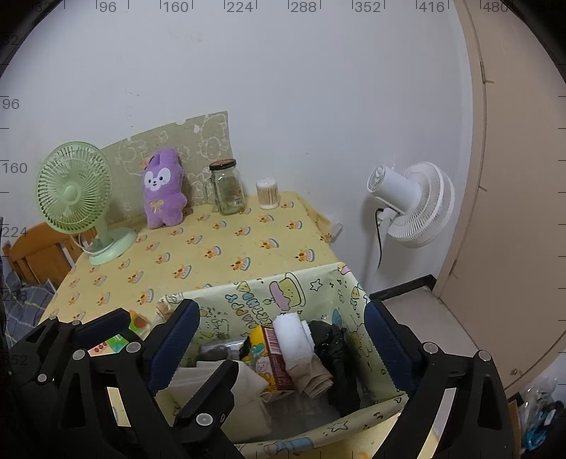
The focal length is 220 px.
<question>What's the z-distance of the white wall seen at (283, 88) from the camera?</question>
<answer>517 mm</answer>
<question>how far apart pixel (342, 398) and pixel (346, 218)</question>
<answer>696 mm</answer>
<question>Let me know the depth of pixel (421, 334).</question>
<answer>908 mm</answer>
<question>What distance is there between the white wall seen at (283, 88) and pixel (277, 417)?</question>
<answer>712 mm</answer>
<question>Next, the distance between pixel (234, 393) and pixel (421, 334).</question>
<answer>1162 mm</answer>
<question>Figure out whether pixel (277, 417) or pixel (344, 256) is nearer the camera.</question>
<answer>pixel (277, 417)</answer>
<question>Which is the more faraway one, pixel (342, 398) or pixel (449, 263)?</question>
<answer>pixel (449, 263)</answer>
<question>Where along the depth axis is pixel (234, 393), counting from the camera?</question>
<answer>131 mm</answer>
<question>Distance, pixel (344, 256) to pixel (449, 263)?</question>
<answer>690 mm</answer>
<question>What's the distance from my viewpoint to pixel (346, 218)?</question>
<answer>785 mm</answer>
